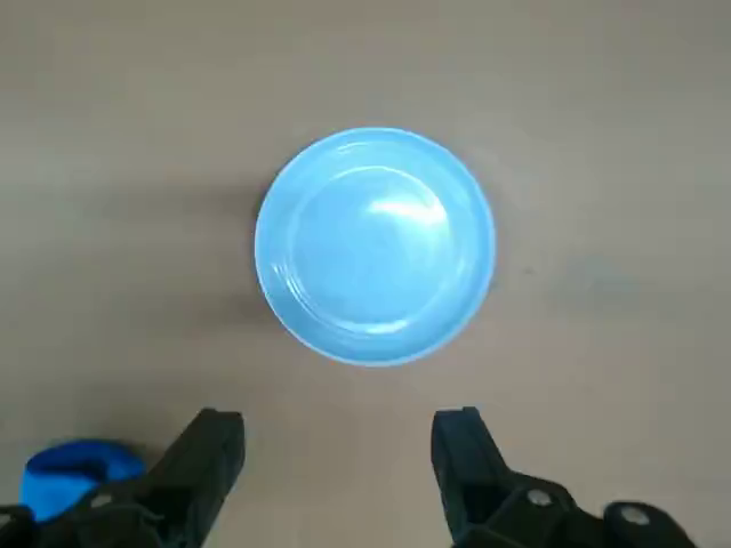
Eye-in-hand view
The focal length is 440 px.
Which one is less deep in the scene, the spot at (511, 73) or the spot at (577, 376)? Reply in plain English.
It's the spot at (511, 73).
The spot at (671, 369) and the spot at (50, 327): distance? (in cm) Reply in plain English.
It comes to 57.7 centimeters.
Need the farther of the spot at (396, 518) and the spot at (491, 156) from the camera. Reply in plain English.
The spot at (396, 518) is deeper.
